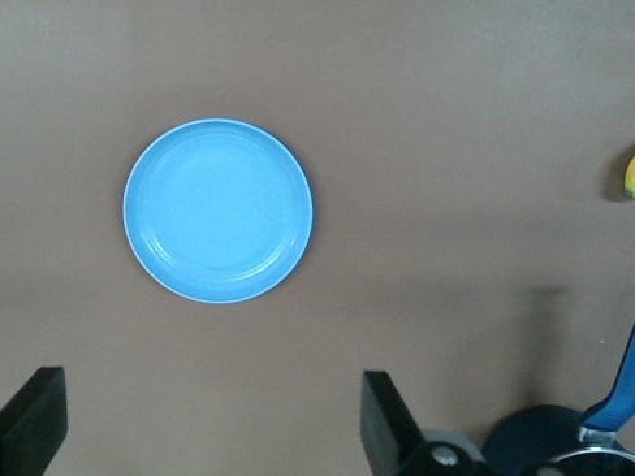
Horizontally speaking, is the blue plate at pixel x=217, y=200 right of the tool tip? Return a boolean.

false

Estimate depth: the blue plate. Answer in millimetres. No need to be exact. Say it as you would aloud.

five hundred forty millimetres

